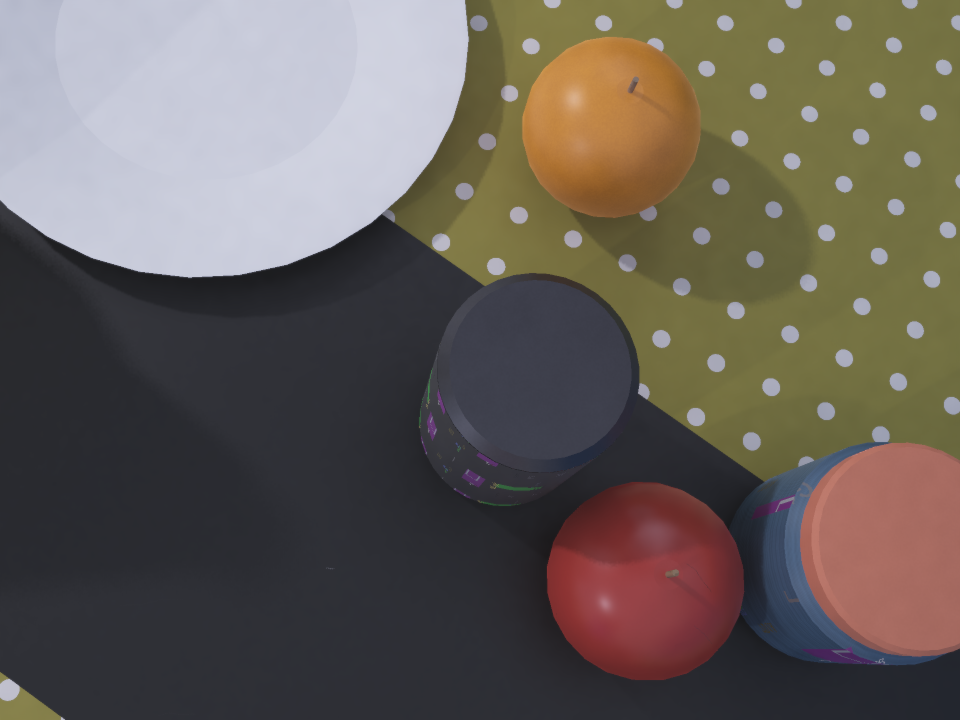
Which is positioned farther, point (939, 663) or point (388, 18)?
point (388, 18)

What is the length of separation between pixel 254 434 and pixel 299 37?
0.19 m

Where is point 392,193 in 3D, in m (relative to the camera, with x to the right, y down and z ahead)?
(-0.039, -0.075, 0.521)

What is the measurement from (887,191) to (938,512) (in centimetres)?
20.0

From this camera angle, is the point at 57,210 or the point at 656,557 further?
the point at 57,210

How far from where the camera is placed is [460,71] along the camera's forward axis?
539 millimetres

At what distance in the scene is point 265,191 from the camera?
20.73 inches

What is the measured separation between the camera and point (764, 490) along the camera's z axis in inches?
19.60

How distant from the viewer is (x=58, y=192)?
509 mm

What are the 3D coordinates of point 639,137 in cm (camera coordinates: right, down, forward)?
(6.7, -9.3, 48.6)

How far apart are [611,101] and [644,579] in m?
0.20

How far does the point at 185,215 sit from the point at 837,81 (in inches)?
12.85

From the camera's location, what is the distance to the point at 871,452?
0.43 metres

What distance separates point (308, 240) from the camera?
0.51 m

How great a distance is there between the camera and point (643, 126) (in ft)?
1.59

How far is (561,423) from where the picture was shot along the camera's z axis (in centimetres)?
41.1

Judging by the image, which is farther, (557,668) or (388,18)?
(388,18)
